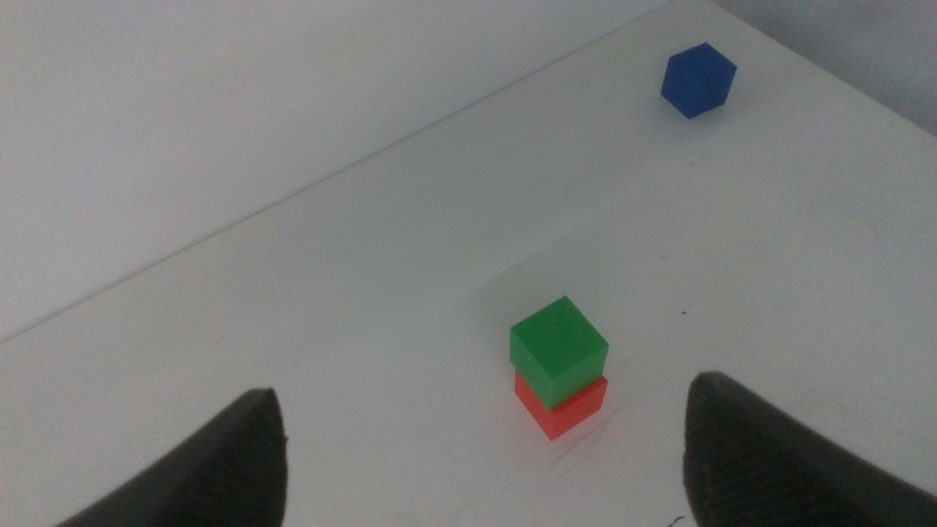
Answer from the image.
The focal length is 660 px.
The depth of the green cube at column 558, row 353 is 0.45 m.
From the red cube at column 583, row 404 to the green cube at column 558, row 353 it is 0.07 m.
